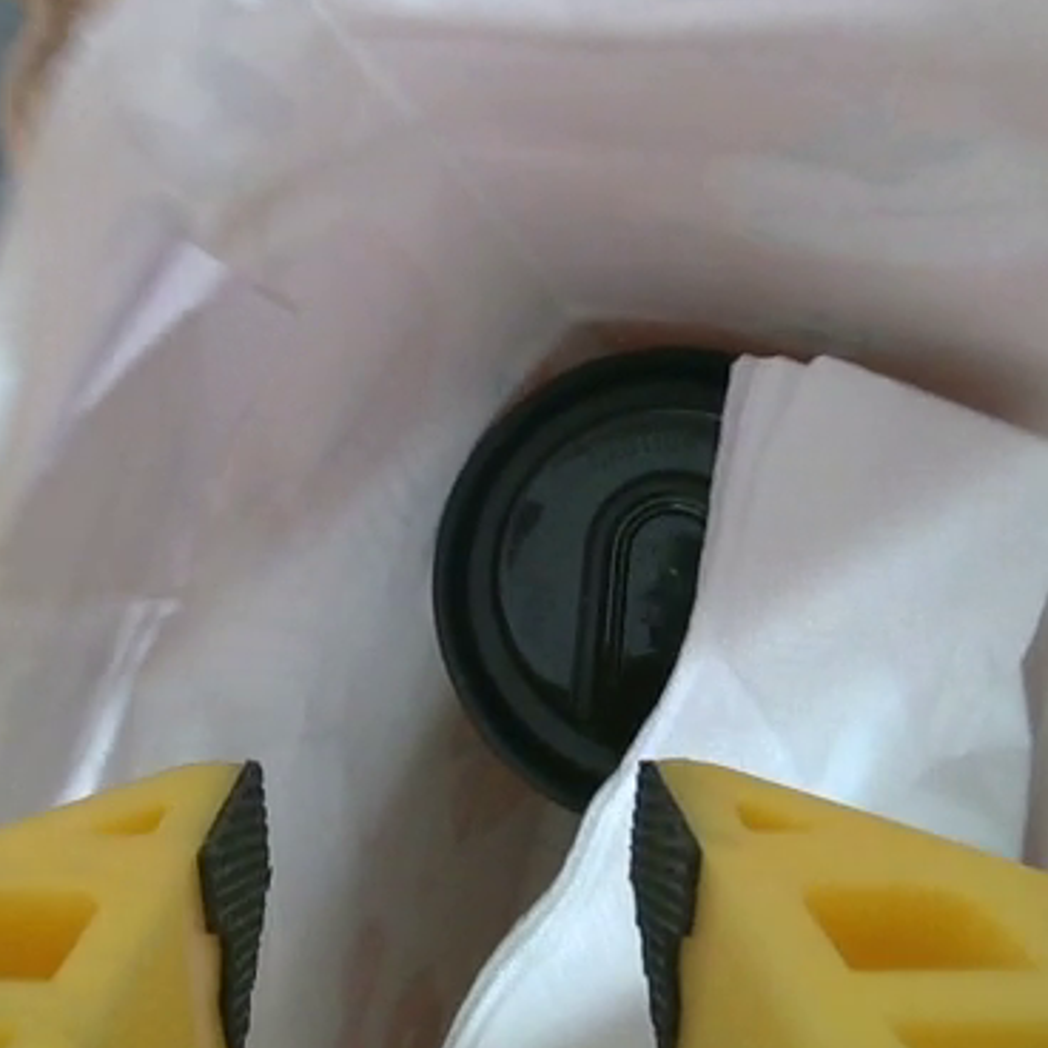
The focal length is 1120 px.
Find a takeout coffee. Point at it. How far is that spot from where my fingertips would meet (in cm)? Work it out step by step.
Where the fingertips would meet: at (448, 811), depth ≈ 9.3 cm
Takeout coffee: at (590, 556), depth ≈ 19.8 cm
Ahead = object depth - fingertip depth = 19.8 - 9.3 = 10.5 cm
Right of the fingertips ≈ 2.6 cm
Down from the fingertips ≈ -0.6 cm
Total distance = sqrt(ahead^2 + right^2 + down^2) = sqrt(10.5^2 + 2.6^2 + (-0.6)^2) = 10.8 cm
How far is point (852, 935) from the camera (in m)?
0.072
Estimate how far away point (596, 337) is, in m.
0.223
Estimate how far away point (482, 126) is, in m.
0.130
